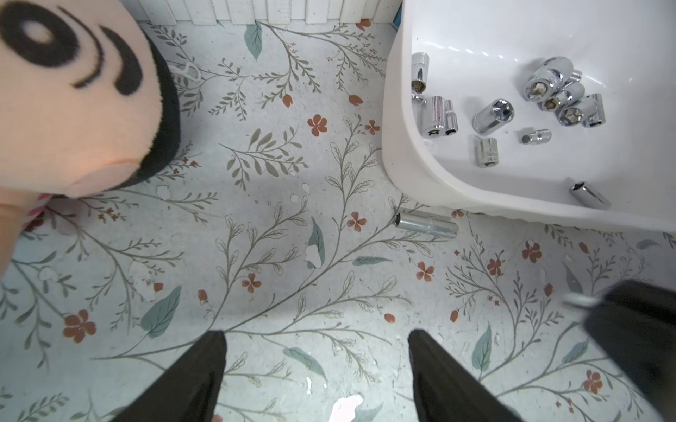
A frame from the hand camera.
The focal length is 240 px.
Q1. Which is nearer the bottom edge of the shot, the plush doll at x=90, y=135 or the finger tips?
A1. The finger tips

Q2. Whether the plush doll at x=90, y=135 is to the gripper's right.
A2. No

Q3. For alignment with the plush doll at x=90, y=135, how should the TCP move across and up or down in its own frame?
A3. Left: 0.096 meters and up: 0.069 meters

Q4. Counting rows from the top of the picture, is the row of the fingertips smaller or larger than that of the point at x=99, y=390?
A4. Smaller

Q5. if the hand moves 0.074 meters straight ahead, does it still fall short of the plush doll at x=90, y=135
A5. No

